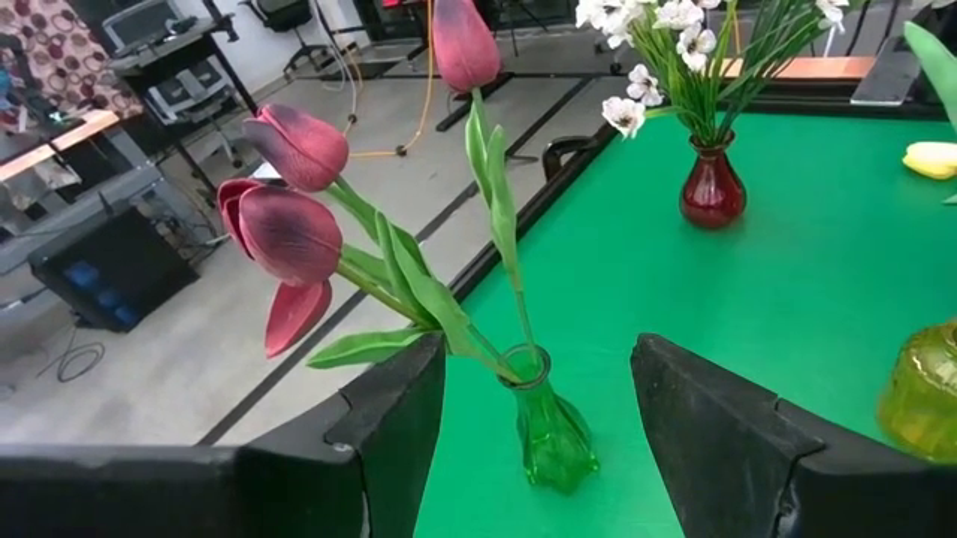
Q1. Suppose the camera faces due south. Is the maroon tulip at [280, 224] on the west or east side of the green vase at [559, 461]?
A1. east

Q2. If this photo were flipped vertically, top to bottom, would the maroon tulip at [280, 224] be on the left or right side of the green vase?
A2. left

Q3. If y increases upward from the bottom of the image, is the y of the maroon tulip at [280, 224] minus the y of the green vase positive or negative?
A3. positive

